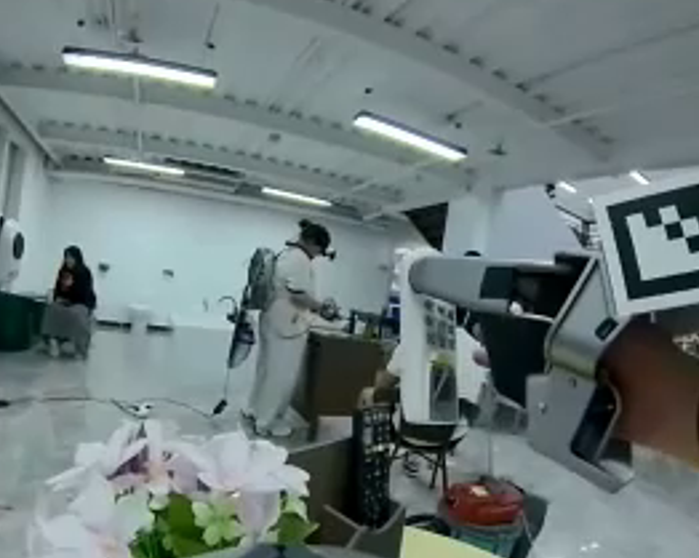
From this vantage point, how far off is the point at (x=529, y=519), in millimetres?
I'd estimate 1319 millimetres.
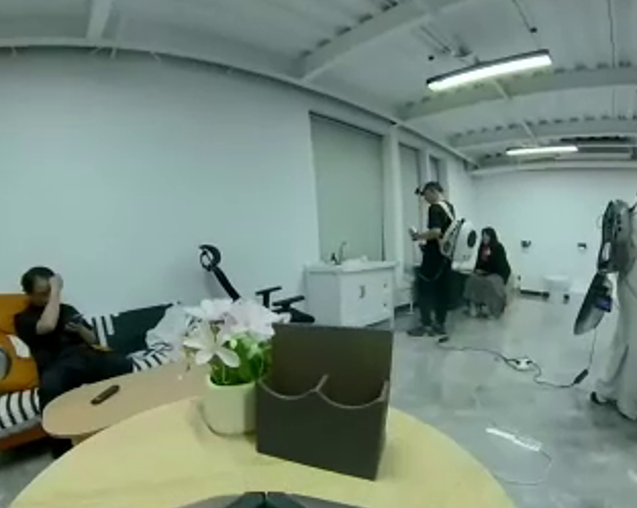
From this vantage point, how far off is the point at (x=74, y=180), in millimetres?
I'd estimate 1868 millimetres.
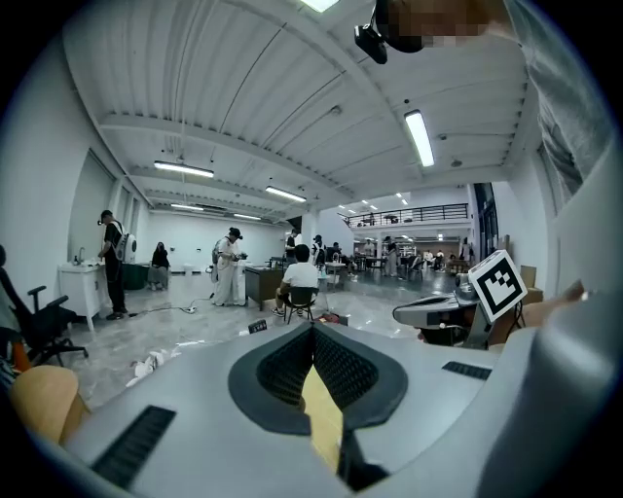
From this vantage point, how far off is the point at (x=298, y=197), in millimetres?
I'd estimate 3805 millimetres.
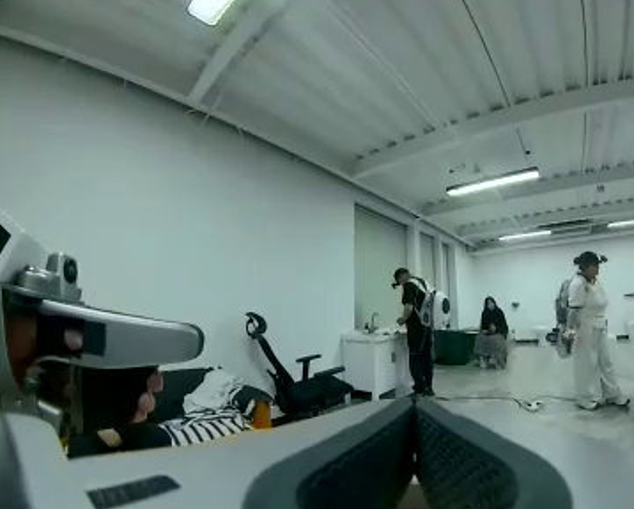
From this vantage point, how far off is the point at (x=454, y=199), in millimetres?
I'd estimate 4059 millimetres.
